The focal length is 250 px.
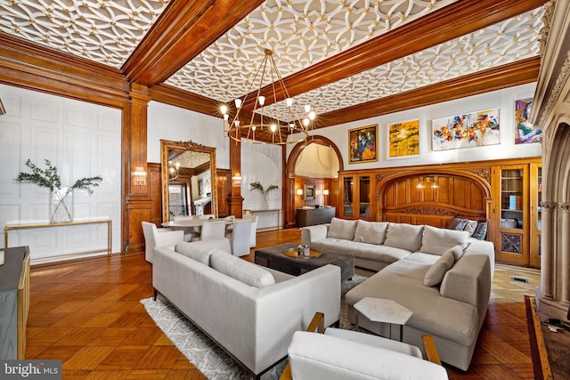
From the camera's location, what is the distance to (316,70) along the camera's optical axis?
4566mm

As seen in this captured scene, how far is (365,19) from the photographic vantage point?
3.30 metres

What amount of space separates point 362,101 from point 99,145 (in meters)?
5.98

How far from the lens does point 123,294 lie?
3.13 meters

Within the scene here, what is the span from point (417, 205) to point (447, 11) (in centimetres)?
418

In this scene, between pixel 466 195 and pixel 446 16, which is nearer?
pixel 446 16

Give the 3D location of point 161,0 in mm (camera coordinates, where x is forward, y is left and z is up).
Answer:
(3039, 1524, 2344)

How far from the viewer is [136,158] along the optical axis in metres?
5.20

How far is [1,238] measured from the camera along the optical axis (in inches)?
157

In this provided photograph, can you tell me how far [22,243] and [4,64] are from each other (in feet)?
9.50

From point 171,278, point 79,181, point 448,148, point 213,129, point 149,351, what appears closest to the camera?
point 149,351

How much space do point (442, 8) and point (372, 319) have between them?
371 centimetres

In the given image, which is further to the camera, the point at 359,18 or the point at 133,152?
the point at 133,152

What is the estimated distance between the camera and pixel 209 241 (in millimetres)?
3273

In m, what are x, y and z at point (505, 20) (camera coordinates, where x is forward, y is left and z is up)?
(3.15, -2.82, 2.18)

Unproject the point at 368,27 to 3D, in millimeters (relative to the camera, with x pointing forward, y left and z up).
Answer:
(3453, -1169, 2288)

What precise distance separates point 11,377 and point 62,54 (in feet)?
16.1

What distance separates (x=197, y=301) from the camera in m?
2.08

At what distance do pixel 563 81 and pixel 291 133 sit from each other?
7.00m

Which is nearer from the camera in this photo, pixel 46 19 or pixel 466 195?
pixel 46 19

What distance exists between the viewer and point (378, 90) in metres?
5.59

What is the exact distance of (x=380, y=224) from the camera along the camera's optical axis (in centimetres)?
462

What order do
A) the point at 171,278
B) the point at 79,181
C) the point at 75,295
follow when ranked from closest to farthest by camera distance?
1. the point at 171,278
2. the point at 75,295
3. the point at 79,181
